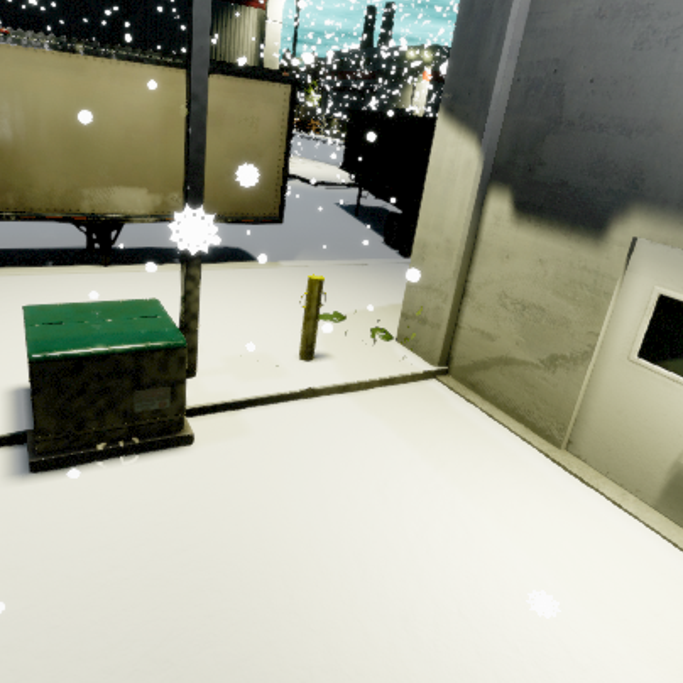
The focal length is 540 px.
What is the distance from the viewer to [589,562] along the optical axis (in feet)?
15.9

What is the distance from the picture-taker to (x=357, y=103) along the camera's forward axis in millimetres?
68910

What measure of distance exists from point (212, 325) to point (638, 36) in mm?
6133

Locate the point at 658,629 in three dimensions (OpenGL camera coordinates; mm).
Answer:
(2366, -2163, -4290)

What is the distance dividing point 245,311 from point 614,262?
535cm

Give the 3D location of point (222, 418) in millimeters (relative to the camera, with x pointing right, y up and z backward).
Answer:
(-1360, -858, -6033)

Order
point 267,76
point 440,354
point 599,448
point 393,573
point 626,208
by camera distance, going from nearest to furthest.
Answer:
point 393,573 < point 626,208 < point 599,448 < point 440,354 < point 267,76

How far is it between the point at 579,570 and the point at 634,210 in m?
3.37

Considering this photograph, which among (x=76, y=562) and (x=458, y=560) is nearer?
(x=76, y=562)

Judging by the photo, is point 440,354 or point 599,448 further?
point 440,354

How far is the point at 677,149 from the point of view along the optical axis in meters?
5.02

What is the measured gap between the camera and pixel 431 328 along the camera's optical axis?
305 inches

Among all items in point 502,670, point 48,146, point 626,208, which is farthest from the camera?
point 48,146

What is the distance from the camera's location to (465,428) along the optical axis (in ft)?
21.7

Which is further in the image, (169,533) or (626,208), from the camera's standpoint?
(626,208)

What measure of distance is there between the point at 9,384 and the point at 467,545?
500 centimetres

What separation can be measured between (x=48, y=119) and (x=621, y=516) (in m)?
9.46

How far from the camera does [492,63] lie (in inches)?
251

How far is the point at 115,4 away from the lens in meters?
24.9

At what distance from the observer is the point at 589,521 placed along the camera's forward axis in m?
5.35

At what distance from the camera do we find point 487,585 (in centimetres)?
440

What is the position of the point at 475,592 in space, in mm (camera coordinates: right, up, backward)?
(1024, -1942, -4325)

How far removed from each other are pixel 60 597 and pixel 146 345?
84.7 inches
